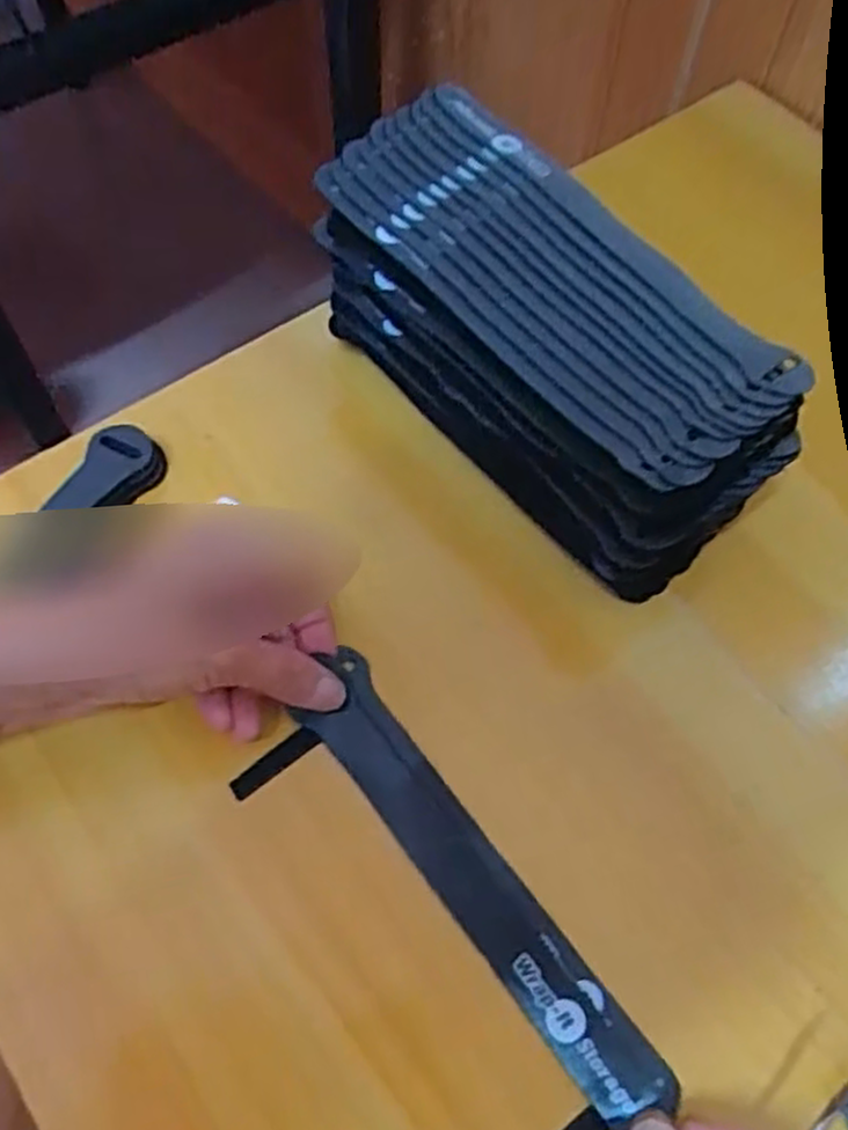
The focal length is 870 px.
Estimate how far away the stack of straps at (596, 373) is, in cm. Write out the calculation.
Opposite edges: (348, 142), (740, 511)
Physical size ≈ 22.8 cm
Size in the image = sqrt((740 - 348)^2 + (511 - 142)^2) = 538 px
Depth = focal length * physical size / size in the image = 870 * 22.8 / 538 = 36.9 cm
